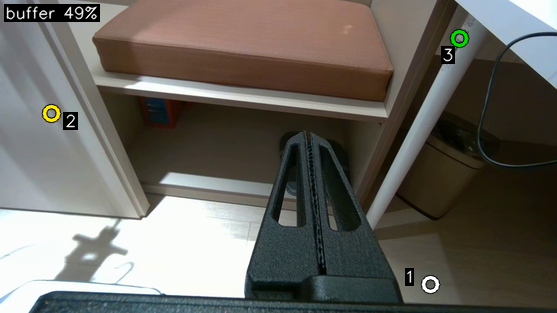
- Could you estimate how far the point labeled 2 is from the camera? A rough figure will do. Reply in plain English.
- That's 60 cm.
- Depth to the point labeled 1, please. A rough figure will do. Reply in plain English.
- The camera is 83 cm from the point labeled 1.
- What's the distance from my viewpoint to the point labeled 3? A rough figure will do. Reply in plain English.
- Looks like 45 cm.
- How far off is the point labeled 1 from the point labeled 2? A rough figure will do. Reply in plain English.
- Looks like 107 cm.
